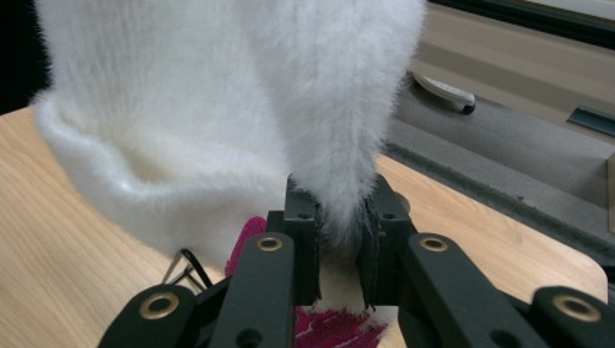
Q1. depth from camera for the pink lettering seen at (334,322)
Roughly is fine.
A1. approximately 0.10 m

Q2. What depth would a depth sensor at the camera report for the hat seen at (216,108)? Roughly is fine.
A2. approximately 0.14 m

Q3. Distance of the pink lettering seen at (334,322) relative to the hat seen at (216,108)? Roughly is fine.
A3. approximately 0.10 m

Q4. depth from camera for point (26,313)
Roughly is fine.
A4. approximately 0.29 m

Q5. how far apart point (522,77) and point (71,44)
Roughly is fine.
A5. approximately 1.36 m

